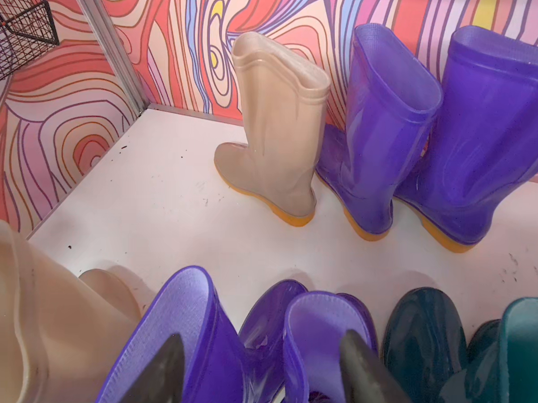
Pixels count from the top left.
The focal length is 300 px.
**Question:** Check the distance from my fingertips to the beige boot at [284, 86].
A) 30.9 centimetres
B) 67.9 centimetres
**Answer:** A) 30.9 centimetres

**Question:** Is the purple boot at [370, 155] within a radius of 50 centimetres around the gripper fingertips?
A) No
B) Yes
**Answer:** B) Yes

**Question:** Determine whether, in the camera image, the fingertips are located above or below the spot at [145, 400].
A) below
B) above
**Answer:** B) above

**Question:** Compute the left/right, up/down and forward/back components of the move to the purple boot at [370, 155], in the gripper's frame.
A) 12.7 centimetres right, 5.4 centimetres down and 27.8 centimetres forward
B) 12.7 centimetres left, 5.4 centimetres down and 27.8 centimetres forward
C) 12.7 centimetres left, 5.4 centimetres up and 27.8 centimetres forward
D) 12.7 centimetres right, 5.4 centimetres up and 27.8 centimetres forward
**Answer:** A) 12.7 centimetres right, 5.4 centimetres down and 27.8 centimetres forward

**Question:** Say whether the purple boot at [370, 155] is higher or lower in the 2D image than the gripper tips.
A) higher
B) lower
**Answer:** A) higher

